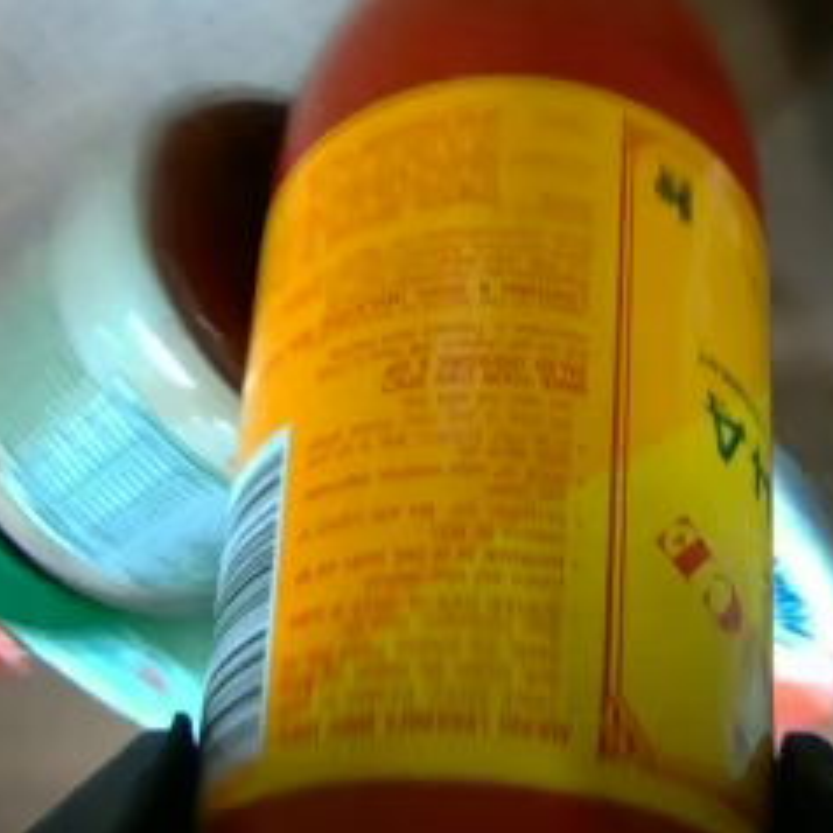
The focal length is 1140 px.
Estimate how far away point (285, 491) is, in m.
0.088
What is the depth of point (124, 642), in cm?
20.3
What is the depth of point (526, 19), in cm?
10.0
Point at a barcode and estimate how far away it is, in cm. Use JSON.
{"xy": [257, 495], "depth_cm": 9.2}
